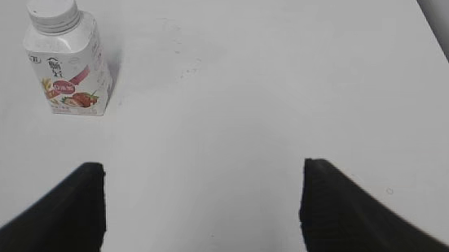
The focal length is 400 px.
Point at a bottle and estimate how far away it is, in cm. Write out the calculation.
Location: (70, 69)
Edge pixels: (31, 65), (99, 46)
Apparent size = √((99 − 31)² + (65 − 46)²) = 71 px
Real size ≈ 6.1 cm
Distance = focal length × real size ÷ apparent size = 400 × 6.1 ÷ 71 = 34.4 cm
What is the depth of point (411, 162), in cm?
39.2
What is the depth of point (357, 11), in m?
0.524
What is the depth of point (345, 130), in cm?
41.3
